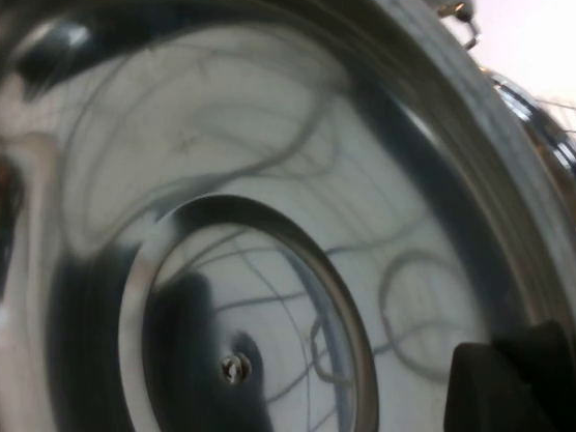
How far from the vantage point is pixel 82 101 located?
0.473ft

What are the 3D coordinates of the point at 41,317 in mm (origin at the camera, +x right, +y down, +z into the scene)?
(-64, 27, 163)

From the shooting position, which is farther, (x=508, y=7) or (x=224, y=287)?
(x=508, y=7)

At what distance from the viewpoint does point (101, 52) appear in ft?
0.452

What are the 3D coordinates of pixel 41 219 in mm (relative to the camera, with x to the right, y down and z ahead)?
(-61, 1, 155)

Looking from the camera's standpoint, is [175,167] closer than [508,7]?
Yes

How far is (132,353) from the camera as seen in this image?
0.168 m

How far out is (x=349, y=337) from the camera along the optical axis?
0.469ft

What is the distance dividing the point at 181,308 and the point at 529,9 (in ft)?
1.845

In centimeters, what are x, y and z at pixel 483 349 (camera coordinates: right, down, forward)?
(3.3, 2.3, 10.8)

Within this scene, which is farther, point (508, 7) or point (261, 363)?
point (508, 7)

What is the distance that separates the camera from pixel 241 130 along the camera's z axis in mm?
146

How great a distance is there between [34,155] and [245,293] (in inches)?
2.39

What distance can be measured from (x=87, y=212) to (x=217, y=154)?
1.46 inches

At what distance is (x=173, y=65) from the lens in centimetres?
14.1

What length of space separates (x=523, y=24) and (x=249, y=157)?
1.899 ft

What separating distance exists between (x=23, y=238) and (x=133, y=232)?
2.7cm

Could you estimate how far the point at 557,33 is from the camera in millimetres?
686

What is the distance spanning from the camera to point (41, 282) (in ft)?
0.528

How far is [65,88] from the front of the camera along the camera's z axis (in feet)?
0.463
